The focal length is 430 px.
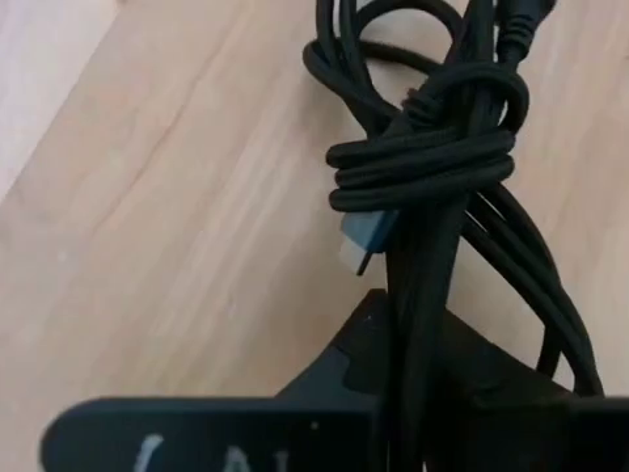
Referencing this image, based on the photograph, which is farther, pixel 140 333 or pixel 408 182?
pixel 140 333

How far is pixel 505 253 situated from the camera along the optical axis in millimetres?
89

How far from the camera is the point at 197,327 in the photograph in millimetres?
114

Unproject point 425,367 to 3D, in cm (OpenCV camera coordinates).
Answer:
(2.0, 2.3, 7.4)

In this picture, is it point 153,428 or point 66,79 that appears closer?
point 153,428

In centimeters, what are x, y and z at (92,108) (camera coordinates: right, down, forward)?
(-5.9, -3.4, 11.9)

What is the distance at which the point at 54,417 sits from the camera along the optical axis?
0.358 feet

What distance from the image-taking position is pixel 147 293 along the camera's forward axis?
11.4 centimetres

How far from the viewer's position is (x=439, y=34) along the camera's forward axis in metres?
0.131

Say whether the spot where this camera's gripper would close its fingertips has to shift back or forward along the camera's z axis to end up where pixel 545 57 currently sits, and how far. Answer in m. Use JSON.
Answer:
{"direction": "forward", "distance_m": 0.025}

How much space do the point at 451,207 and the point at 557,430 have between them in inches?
2.02

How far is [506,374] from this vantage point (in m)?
0.061

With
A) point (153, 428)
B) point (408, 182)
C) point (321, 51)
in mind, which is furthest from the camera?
point (321, 51)

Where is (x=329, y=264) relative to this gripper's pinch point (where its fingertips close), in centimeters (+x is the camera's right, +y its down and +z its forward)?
(-1.6, -1.2, 1.1)

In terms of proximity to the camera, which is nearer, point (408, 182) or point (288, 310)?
point (408, 182)

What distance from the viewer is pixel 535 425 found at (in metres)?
0.039

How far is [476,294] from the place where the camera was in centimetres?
12.1

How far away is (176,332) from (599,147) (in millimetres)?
141

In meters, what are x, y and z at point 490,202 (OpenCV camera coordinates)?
(0.038, -0.007, 0.088)

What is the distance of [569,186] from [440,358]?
91 millimetres

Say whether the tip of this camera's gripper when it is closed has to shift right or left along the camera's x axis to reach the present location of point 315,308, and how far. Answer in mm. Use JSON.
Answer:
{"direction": "left", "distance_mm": 20}

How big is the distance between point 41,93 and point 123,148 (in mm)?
26

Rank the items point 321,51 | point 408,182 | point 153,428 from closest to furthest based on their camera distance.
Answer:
point 153,428
point 408,182
point 321,51

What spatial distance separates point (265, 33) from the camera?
126 mm

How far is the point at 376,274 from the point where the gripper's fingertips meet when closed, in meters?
0.015

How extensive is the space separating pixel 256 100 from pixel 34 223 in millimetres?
66

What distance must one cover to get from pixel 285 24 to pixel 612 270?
0.416 feet
